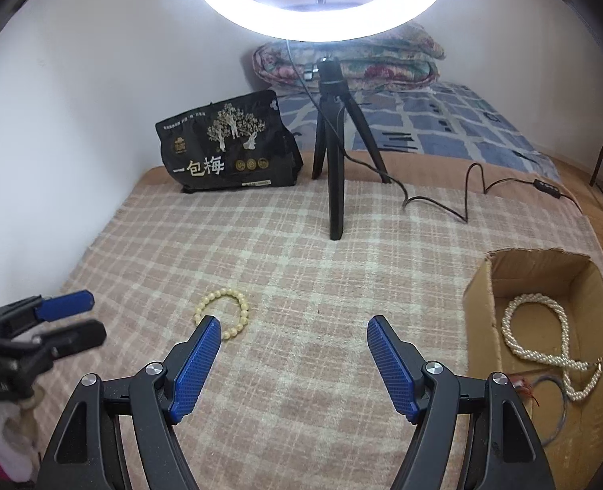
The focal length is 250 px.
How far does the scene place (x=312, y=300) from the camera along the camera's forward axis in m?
0.226

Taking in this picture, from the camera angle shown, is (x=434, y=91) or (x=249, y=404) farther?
(x=434, y=91)

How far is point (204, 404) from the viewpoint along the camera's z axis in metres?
0.168

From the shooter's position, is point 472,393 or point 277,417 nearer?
point 472,393

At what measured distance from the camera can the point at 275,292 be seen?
23.9 cm

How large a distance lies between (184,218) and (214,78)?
62.5cm

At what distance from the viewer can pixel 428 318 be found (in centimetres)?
19.0

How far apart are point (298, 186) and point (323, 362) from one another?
25.5 centimetres

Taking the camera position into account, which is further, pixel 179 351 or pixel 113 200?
pixel 113 200

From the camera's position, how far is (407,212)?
0.924 ft

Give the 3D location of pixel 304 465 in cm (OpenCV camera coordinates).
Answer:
(0.3, 16.0, 12.6)

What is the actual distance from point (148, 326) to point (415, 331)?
277mm

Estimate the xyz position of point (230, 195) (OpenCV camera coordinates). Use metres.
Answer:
(-0.112, -0.079, 0.376)

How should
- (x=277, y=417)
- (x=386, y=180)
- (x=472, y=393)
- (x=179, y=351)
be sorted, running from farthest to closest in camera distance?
(x=386, y=180) > (x=277, y=417) > (x=179, y=351) > (x=472, y=393)

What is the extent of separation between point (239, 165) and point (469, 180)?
1.163ft

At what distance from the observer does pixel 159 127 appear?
33.9cm

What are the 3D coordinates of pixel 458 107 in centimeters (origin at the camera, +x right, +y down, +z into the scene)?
(53.6, -47.2, 61.6)

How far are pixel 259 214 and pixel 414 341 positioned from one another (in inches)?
9.64

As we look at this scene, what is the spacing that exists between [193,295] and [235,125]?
238mm

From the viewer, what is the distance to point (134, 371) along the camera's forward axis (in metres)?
0.192

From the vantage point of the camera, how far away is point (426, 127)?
0.496 meters

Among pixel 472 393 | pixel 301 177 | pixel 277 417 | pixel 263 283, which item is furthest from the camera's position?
pixel 301 177

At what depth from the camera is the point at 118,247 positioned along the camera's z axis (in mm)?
344
